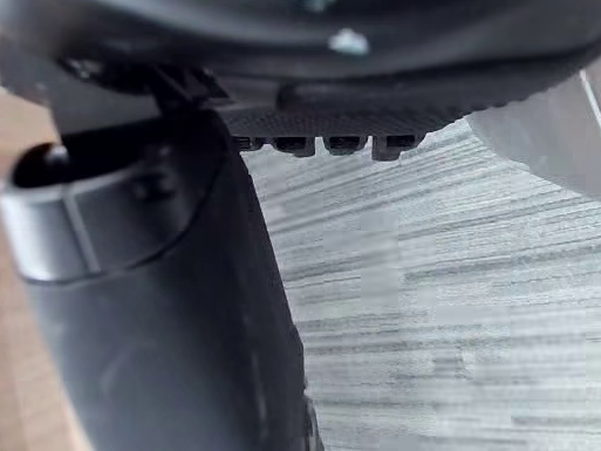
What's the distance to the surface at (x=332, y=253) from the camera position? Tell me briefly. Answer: Somewhere near 67.1cm.
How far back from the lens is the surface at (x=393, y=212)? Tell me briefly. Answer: 60.6cm from the camera.
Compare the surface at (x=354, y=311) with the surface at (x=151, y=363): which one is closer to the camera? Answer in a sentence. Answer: The closer one is the surface at (x=151, y=363).
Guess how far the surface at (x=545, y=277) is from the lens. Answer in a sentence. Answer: It's roughly 50.8cm from the lens.
